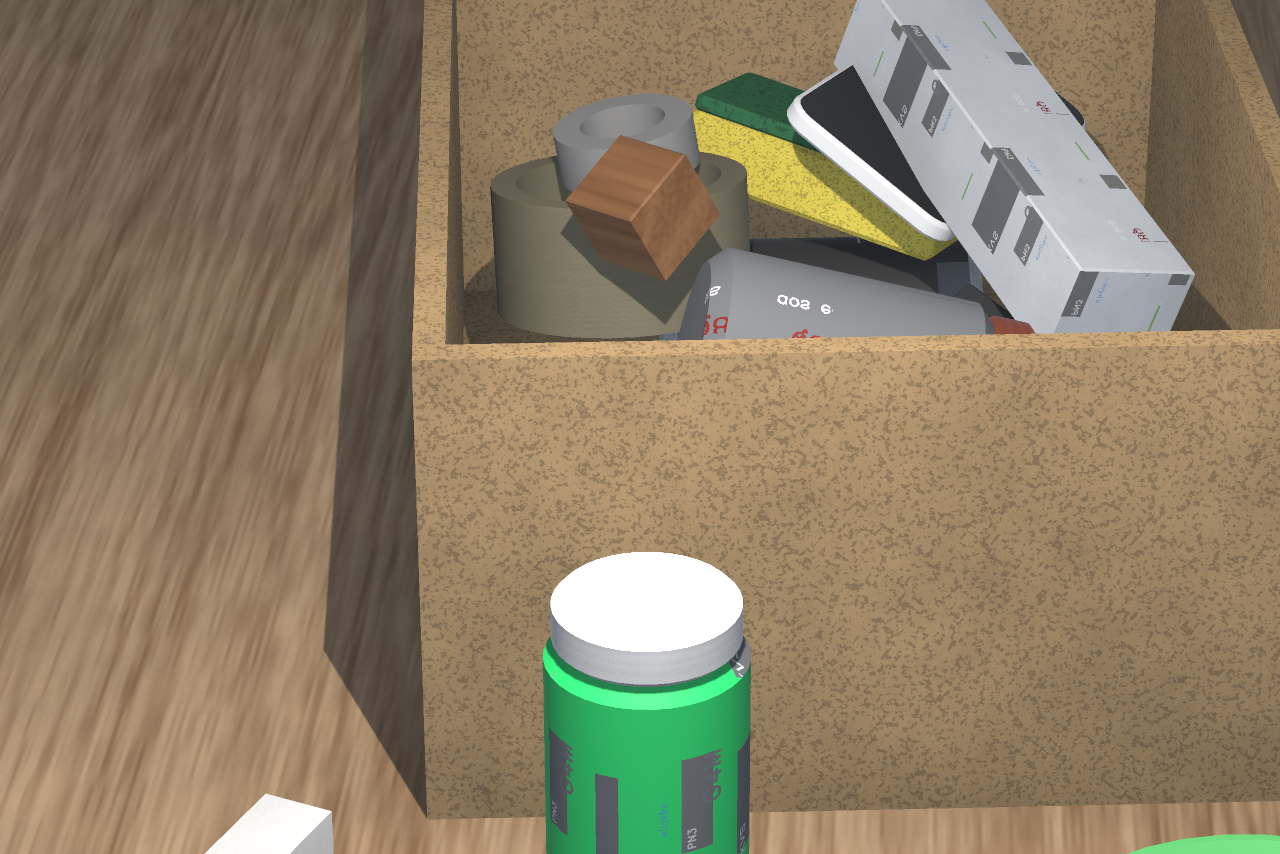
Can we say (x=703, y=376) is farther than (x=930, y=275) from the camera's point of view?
No

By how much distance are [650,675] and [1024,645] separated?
0.193 metres

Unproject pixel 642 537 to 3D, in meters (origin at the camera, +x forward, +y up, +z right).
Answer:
(1.330, -0.035, 0.001)

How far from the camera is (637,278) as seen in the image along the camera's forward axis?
1.500 meters

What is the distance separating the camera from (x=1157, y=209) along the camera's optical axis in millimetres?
1677

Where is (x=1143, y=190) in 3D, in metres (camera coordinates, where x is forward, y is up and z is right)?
(1.709, 0.097, 0.206)

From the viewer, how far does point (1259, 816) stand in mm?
1377

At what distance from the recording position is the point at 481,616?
1342mm

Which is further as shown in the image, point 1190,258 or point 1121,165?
point 1121,165

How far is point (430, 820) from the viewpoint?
1377mm

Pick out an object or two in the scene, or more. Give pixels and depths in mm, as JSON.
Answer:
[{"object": "block", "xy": [643, 207], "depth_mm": 1444}]

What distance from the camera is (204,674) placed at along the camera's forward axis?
4.788ft

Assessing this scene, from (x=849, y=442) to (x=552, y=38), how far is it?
400 mm

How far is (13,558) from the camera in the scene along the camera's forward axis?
153.2cm

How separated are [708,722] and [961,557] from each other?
0.154 meters

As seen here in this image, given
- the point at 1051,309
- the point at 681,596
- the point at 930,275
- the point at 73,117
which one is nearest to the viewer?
the point at 681,596

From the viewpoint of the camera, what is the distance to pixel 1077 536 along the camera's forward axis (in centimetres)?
133.5

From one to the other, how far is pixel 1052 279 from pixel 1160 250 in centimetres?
4.2
